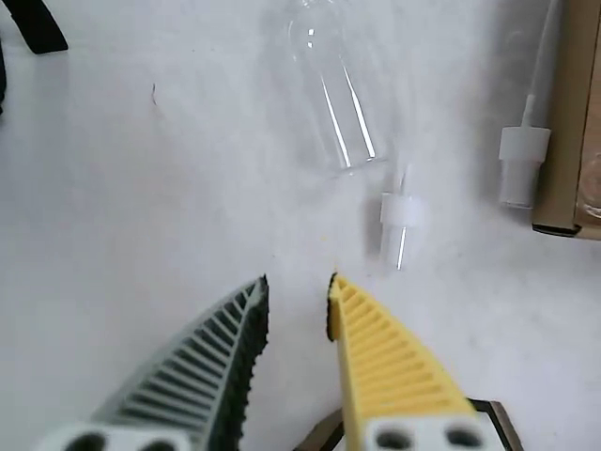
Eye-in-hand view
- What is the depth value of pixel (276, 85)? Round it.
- 26 centimetres
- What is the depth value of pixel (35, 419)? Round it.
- 29 centimetres
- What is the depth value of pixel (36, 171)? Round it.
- 29 centimetres
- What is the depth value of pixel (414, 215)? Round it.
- 25 centimetres
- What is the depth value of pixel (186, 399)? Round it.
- 9 centimetres
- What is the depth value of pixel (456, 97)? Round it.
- 24 centimetres
